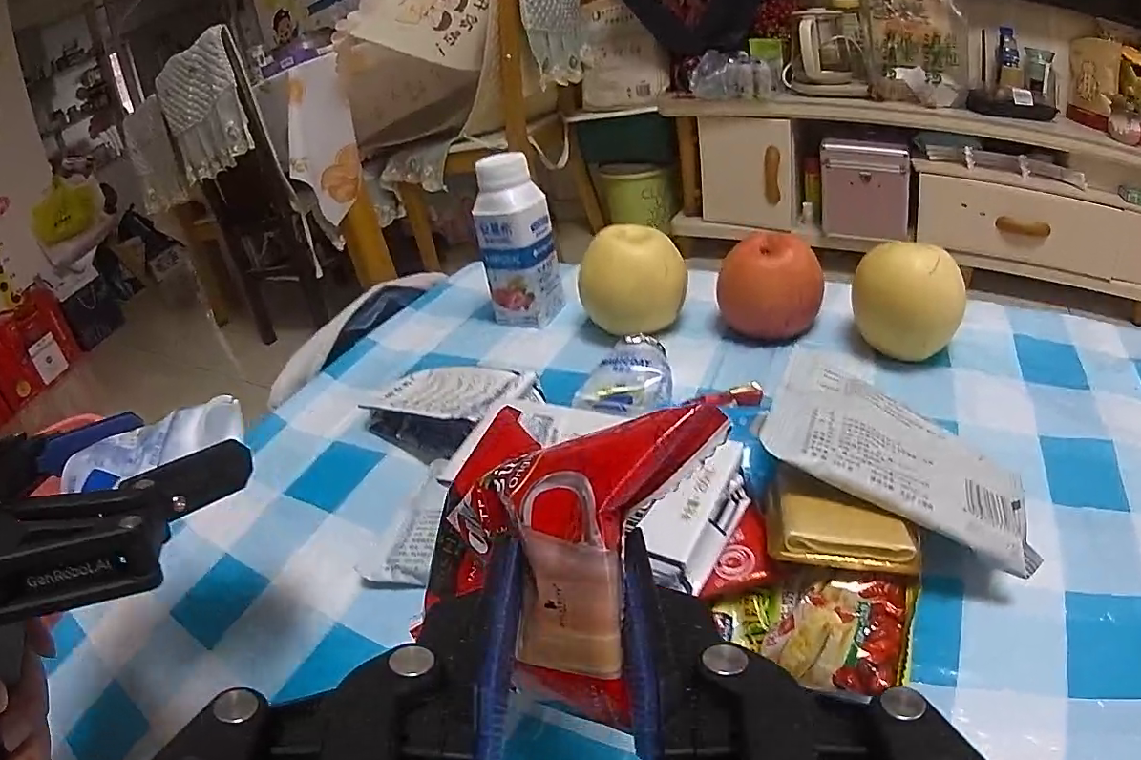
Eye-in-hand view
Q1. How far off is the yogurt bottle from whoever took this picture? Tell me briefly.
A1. It's roughly 16.2in from the lens.

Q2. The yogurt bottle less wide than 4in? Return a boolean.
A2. True

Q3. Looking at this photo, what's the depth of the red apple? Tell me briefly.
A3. I'd estimate 14.2in.

